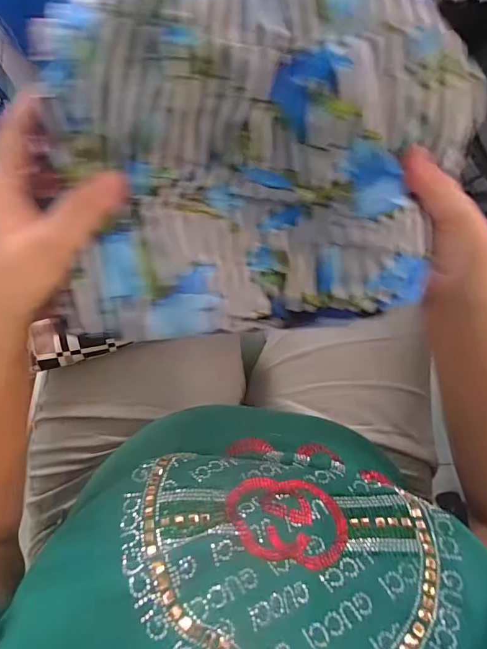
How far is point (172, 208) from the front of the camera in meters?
0.24

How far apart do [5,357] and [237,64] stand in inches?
8.47

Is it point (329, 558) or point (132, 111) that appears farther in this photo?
point (329, 558)

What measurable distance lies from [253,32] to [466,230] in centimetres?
18.4

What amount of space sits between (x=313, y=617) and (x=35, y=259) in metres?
0.24

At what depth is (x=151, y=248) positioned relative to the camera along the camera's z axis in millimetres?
233

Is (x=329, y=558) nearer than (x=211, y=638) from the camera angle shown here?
No

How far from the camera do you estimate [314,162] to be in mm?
227

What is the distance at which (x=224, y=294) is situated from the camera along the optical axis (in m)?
0.26

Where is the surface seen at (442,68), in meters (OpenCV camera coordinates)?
(0.107, -0.139, 0.219)

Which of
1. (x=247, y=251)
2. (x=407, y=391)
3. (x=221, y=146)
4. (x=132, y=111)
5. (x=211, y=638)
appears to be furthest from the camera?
(x=407, y=391)

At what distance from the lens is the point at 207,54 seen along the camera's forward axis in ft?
0.66

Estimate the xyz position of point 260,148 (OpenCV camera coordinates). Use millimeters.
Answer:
(9, -103, 231)

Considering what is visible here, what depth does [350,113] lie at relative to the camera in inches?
8.25

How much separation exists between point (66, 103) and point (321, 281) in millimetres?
183

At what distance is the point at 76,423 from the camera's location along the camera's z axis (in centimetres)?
41.4

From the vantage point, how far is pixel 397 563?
0.23 metres

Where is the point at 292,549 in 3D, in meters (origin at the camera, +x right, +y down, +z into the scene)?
(0.027, 0.127, 0.236)

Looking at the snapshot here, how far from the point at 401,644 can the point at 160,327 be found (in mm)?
204

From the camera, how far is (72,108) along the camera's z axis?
206 millimetres

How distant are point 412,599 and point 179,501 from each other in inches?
5.23

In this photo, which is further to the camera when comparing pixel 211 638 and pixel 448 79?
pixel 448 79

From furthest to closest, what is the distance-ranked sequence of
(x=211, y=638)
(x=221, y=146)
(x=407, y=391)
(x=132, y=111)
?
(x=407, y=391), (x=221, y=146), (x=132, y=111), (x=211, y=638)
